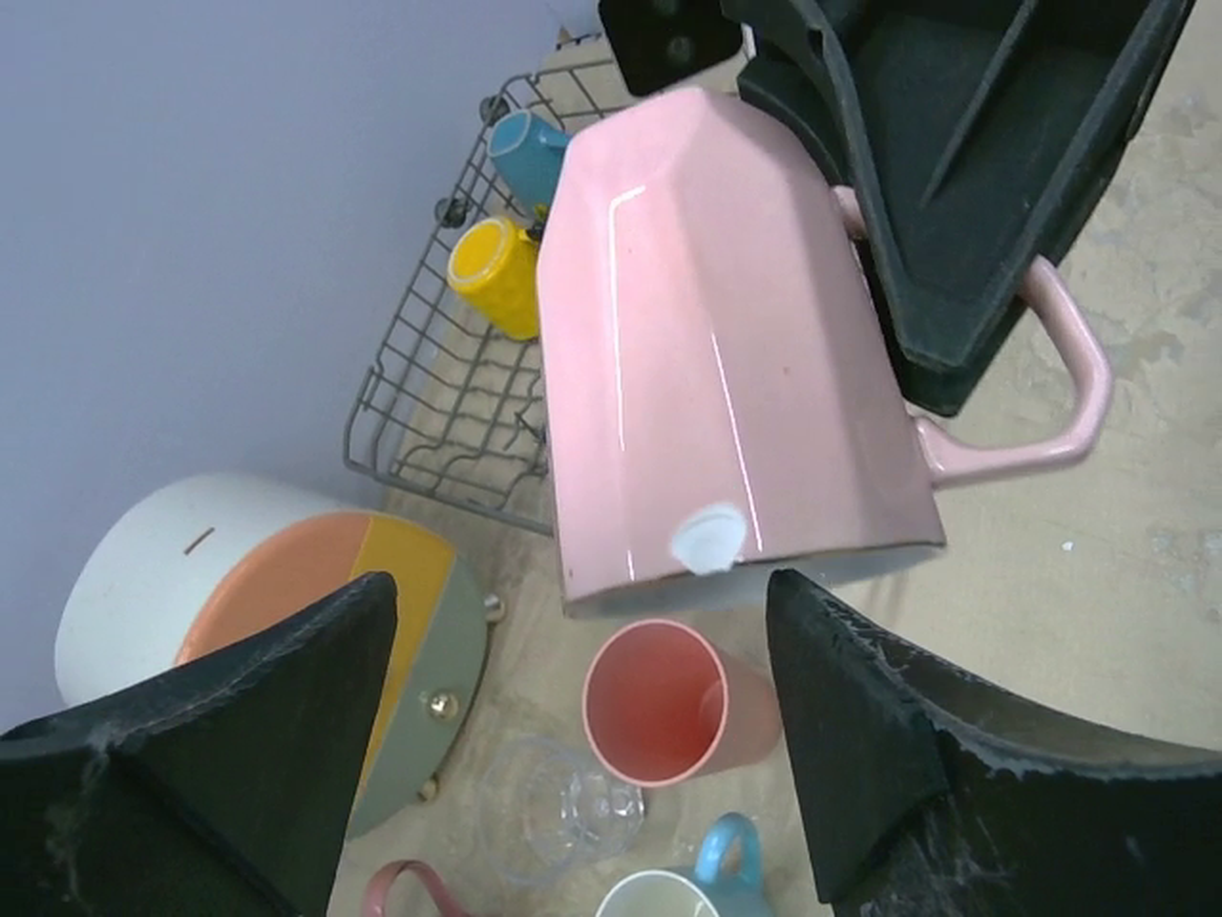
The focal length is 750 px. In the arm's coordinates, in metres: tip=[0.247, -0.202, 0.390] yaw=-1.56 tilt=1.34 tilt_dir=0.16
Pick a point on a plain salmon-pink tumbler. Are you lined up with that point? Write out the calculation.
Plain salmon-pink tumbler: pixel (676, 711)
Spot straight below the gripper: (579, 589)
Gap right in the picture ≈ -0.147 m, ignoring height (the point only appears right of the landing spot because of the viewpoint)
Gap up in the picture ≈ 0.029 m, ignoring height (the point only appears below the landing spot because of the viewpoint)
Picture right, in the arm's axes = (cos(yaw), sin(yaw)) = (cos(-1.56), sin(-1.56)) = (0.011, -1.000)
Picture up, in the arm's axes = (-sin(yaw), cos(yaw)) = (1.000, 0.011)
Move = gap right · picture right + gap up · picture up = -0.147 · (0.011, -1.000) + 0.029 · (1.000, 0.011) = (0.027, 0.147) m
Target = tip + move = (0.247, -0.202) + (0.027, 0.147) = (0.274, -0.055) m
Distance to move = √(0.027² + 0.147²) = 0.149 m
Lined up (within 0.02 m)? 0.149 ≥ 0.02, so no
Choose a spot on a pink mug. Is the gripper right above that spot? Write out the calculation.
Pink mug: pixel (379, 887)
Spot straight below the gripper: (579, 589)
Gap right in the picture ≈ -0.327 m
Gap up in the picture ≈ -0.074 m
Picture right, in the arm's axes = (cos(yaw), sin(yaw)) = (cos(-1.56), sin(-1.56)) = (0.011, -1.000)
Picture up, in the arm's axes = (-sin(yaw), cos(yaw)) = (1.000, 0.011)
Move = gap right · picture right + gap up · picture up = -0.327 · (0.011, -1.000) + (-0.074) · (1.000, 0.011) = (-0.078, 0.326) m
Target = tip + move = (0.247, -0.202) + (-0.078, 0.326) = (0.169, 0.124) m
Distance to move = √((-0.078)² + 0.326²) = 0.335 m
Lined up (within 0.02 m)? 0.335 ≥ 0.02, so no
